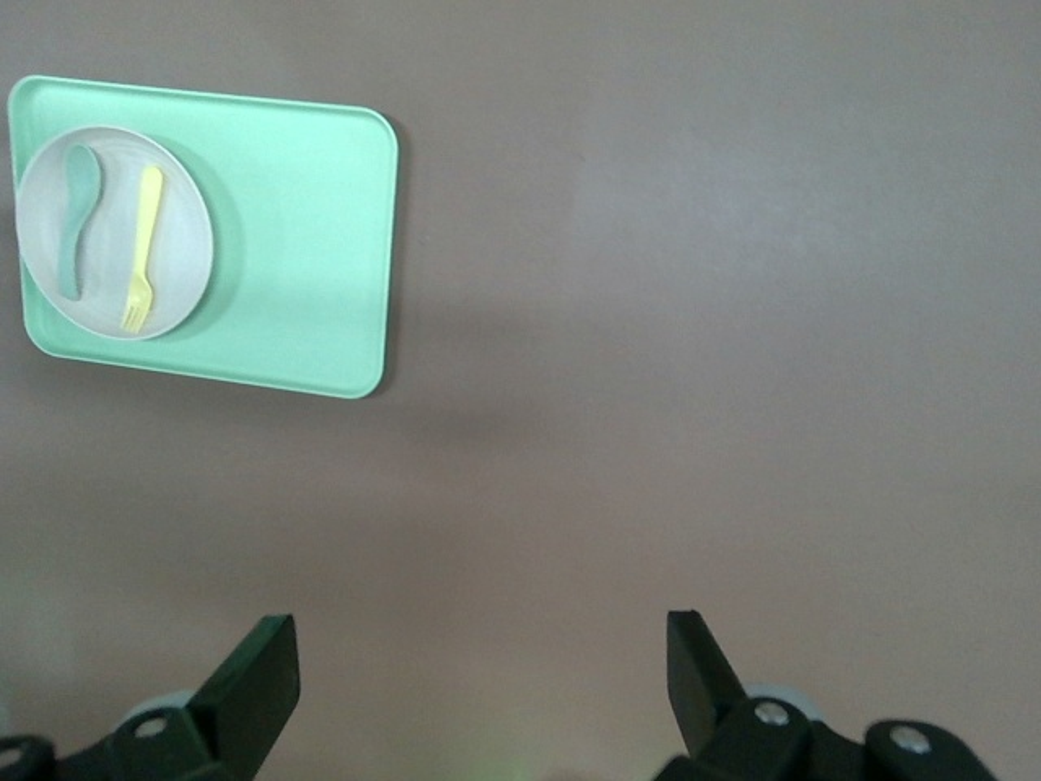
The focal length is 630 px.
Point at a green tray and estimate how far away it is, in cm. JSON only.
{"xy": [295, 178], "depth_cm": 58.0}
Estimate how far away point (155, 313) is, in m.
0.618
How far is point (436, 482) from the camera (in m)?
0.626
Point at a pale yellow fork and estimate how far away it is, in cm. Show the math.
Pixel: (139, 296)
Edge pixels: (134, 332), (156, 166)
Span in pixels = sqrt((156 - 134)**2 + (332 - 166)**2) = 167 px
Real span ~ 16.2 cm
Distance from the camera = focal length * real span / span in pixels = 630 * 16.2 / 167 = 61.1 cm
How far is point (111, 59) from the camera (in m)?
0.580
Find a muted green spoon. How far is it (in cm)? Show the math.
Pixel: (82, 161)
Edge pixels: (74, 300), (84, 146)
Span in pixels = sqrt((84 - 74)**2 + (300 - 146)**2) = 154 px
Real span ~ 14.7 cm
Distance from the camera = focal length * real span / span in pixels = 630 * 14.7 / 154 = 60.1 cm
